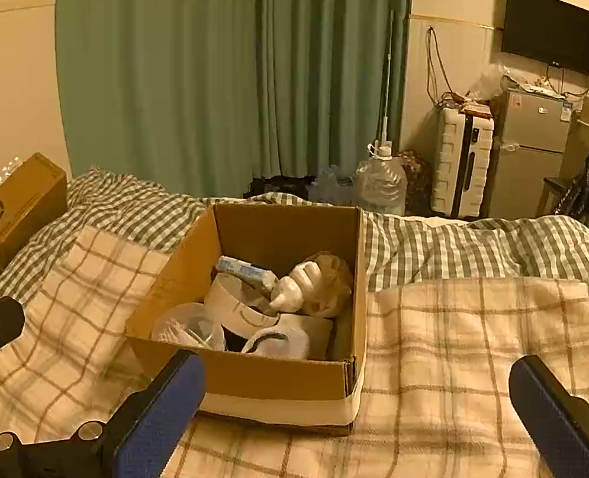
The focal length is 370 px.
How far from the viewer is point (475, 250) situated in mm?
459

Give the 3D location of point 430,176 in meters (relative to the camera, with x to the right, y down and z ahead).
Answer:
(0.785, -0.371, 2.017)

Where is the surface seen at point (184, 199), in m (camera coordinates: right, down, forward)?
(-0.211, -0.075, 0.673)

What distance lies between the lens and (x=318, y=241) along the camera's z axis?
44.3cm

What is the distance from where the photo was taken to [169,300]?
1.131ft

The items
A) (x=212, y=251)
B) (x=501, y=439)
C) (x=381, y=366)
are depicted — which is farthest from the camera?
(x=212, y=251)

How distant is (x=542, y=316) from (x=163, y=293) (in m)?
0.395

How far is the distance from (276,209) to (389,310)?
17.7 cm

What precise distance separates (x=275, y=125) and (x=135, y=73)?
1294mm

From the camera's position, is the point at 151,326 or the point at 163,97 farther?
the point at 163,97

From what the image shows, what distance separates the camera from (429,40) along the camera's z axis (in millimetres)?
1850

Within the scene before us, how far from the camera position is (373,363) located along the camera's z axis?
14.19 inches

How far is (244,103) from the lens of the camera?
2.101 metres

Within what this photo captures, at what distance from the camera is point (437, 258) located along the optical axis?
45.9cm

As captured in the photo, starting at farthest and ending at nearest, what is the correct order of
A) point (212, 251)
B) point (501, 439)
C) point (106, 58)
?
1. point (106, 58)
2. point (212, 251)
3. point (501, 439)

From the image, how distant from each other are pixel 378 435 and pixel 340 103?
2.139 m

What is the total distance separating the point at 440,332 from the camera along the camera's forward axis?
0.359 metres

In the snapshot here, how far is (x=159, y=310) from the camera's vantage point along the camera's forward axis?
32.7 centimetres

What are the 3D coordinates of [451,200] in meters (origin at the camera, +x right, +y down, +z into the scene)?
(0.858, -0.217, 1.887)

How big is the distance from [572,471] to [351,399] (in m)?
0.222

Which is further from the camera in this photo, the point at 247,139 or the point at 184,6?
the point at 247,139

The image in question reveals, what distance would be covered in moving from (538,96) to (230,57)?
167.0 cm

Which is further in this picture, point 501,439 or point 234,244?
point 234,244
